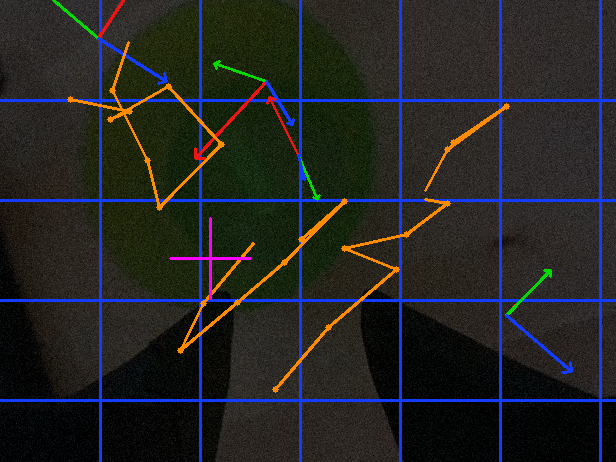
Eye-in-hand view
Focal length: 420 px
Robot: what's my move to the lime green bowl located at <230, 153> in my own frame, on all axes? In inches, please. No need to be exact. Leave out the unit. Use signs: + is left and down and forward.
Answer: 1, -1, 4
